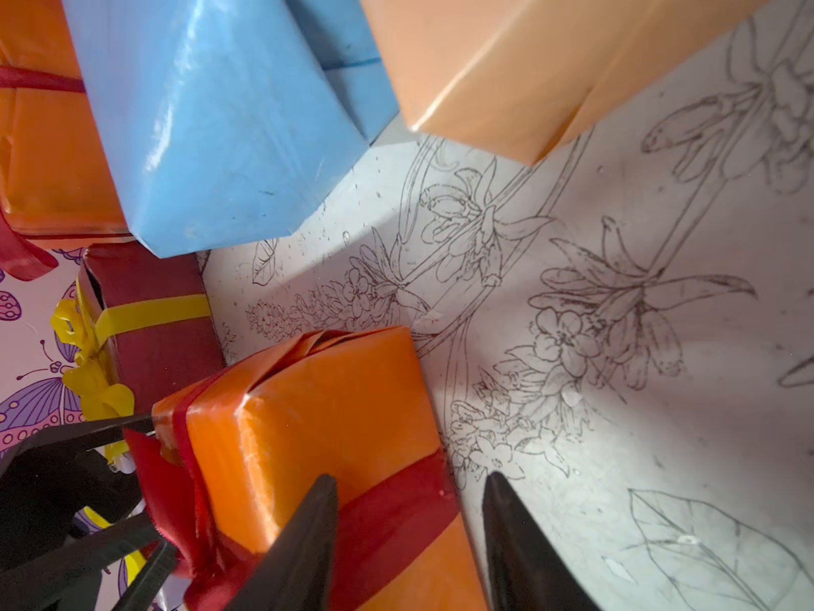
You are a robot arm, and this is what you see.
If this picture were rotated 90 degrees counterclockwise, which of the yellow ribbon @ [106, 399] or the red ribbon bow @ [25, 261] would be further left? the red ribbon bow
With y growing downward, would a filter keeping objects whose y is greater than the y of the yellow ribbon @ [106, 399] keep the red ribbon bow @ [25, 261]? no
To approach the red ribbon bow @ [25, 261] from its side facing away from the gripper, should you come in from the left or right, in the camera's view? left
